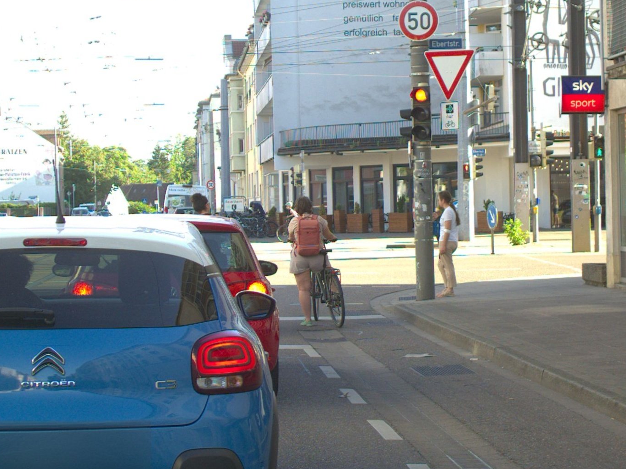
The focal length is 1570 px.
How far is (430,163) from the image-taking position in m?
69.8

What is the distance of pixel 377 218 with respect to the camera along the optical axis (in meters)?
67.6

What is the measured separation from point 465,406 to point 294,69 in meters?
62.6

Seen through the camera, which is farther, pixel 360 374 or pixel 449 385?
pixel 360 374

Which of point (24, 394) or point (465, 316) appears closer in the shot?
point (24, 394)

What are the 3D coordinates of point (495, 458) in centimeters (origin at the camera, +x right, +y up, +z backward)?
(112, -137, -973)

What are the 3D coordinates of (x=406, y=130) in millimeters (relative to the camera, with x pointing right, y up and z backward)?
(4394, 4885, -74287)

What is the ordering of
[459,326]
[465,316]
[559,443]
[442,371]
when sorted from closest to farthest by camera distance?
[559,443]
[442,371]
[459,326]
[465,316]

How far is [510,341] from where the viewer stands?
1589 cm

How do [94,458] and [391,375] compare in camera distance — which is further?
[391,375]

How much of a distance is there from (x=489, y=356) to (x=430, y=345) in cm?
139

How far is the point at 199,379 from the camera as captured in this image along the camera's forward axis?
5.64 m

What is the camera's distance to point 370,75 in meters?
74.1

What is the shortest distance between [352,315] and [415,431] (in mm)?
10711

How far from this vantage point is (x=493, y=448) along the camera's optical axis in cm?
1012

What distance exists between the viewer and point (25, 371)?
5578mm

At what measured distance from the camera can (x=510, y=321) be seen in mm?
18249

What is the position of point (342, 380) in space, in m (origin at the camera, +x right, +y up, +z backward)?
(0.27, -1.31, -14.23)

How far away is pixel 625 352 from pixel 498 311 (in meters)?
5.39

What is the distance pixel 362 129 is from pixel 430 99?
11.6 ft

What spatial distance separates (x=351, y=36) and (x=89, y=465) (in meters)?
69.2

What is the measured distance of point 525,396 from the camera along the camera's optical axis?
41.1ft

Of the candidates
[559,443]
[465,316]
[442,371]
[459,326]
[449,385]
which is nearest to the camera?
[559,443]
